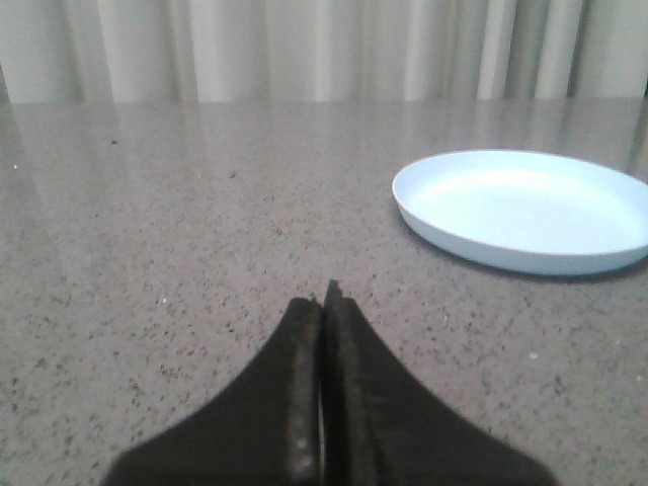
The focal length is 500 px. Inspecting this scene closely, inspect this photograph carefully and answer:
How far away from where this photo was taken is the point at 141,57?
0.72 metres

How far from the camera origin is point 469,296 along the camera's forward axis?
0.28m

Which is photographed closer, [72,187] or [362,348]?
[362,348]

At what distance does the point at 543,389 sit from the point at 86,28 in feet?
2.46

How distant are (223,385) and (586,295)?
200 mm

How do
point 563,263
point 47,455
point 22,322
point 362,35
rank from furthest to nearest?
point 362,35, point 563,263, point 22,322, point 47,455

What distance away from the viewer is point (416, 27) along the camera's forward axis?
696 millimetres

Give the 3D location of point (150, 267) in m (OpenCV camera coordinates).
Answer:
(-0.108, 0.029, 0.308)

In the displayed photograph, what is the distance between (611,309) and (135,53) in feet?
2.25

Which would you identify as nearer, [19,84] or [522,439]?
[522,439]

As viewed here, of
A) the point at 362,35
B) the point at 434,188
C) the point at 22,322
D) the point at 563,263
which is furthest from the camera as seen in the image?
the point at 362,35

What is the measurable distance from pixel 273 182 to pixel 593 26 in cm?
56.5

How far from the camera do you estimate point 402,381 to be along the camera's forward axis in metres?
0.08

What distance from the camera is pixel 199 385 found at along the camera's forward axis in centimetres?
21.8

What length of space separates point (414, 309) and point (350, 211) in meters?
0.13

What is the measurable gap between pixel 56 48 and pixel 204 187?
0.47m

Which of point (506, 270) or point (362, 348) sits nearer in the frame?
point (362, 348)

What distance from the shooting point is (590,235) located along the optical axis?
342 mm

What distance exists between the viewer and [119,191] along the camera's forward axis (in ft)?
1.39

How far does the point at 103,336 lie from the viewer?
248 mm

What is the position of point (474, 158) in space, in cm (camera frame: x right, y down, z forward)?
(13.3, -5.5, 44.2)

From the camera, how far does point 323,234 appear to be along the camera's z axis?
0.34 m

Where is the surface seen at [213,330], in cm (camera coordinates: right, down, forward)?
(-5.6, 5.5, 25.1)
